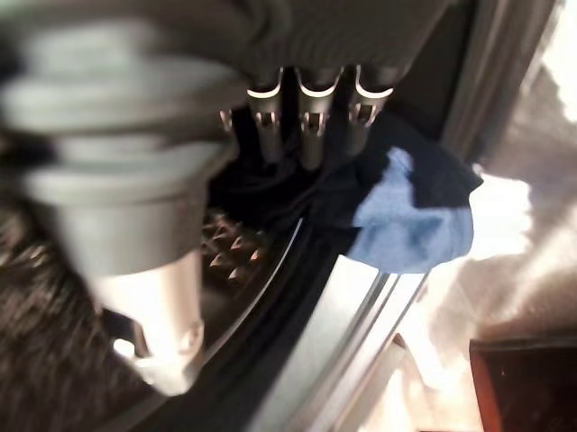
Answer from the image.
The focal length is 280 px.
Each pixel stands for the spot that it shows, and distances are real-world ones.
The distance separating the point at column 242, row 112 and the point at column 233, row 49 is roughly 12 cm.
The Euclidean distance from the point at column 166, row 278 to the point at column 480, row 69 measures 20 cm.
The point at column 233, row 49 is at a depth of 5 cm.
Looking at the point at column 133, row 70 and the point at column 242, row 112, the one further back is the point at column 242, row 112.
The camera sees the point at column 325, row 29 at a depth of 6 cm.
The point at column 480, row 69 has a depth from the camera of 16 cm.
For the point at column 166, row 278 versus the point at column 481, row 112, closer to the camera is the point at column 166, row 278.
